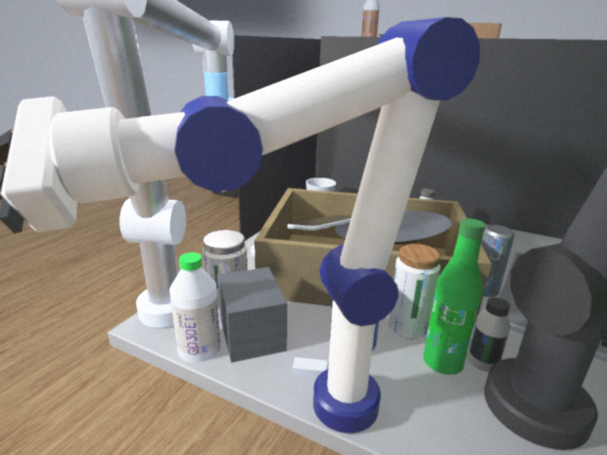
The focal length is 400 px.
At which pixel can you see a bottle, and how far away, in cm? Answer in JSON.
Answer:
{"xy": [455, 303], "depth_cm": 54.0}

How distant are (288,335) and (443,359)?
0.793 ft

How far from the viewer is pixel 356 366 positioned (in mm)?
469

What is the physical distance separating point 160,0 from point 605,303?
65.6cm

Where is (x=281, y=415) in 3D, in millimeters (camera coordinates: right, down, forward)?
(-29, 248, 526)

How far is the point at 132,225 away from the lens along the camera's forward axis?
23.71 inches

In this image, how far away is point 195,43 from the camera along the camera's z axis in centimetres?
76.4

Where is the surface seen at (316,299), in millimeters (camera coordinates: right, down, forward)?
(24, 132, 735)

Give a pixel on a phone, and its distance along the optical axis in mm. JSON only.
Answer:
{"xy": [321, 223], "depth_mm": 790}

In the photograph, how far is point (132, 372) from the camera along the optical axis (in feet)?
5.197

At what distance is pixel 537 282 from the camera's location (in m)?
0.446

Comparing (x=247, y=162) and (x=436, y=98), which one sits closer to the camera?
(x=247, y=162)

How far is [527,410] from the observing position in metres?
0.489

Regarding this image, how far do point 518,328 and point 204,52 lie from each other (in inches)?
33.06

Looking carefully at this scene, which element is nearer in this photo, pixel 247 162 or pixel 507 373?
pixel 247 162

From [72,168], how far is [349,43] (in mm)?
987

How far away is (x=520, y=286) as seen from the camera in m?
0.468

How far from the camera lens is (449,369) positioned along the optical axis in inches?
22.97

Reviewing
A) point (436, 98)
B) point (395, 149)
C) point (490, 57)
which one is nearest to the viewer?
point (436, 98)

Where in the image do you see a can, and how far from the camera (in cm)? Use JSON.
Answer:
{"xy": [497, 255], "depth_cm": 73.8}
